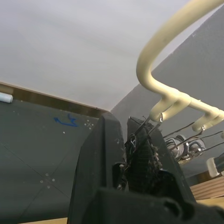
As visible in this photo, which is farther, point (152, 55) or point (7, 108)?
point (7, 108)

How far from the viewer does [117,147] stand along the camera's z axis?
69 mm

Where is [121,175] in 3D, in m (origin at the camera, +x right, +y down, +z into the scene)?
(0.003, 0.022, 0.064)

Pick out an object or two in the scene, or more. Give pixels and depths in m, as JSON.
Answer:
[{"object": "end clip", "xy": [156, 123], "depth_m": 0.085}]

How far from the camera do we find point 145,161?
6.9 cm

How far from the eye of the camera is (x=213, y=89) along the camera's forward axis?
0.623 m

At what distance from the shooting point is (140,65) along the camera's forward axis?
7.8cm

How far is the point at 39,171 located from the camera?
669 mm

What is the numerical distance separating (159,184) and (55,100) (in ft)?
2.688

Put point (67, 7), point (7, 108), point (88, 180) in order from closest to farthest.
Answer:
1. point (88, 180)
2. point (67, 7)
3. point (7, 108)

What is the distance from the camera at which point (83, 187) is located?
0.214 feet

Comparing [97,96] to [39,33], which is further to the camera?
[97,96]

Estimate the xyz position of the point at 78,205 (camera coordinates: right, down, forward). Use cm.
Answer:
(-1.2, 3.2, 6.3)

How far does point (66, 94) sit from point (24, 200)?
0.445 metres

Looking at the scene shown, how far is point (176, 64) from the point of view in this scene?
712 millimetres

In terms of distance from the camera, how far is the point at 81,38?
1.960 feet

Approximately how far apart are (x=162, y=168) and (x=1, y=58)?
2.277 ft

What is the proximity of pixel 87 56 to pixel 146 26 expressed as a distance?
0.226 metres
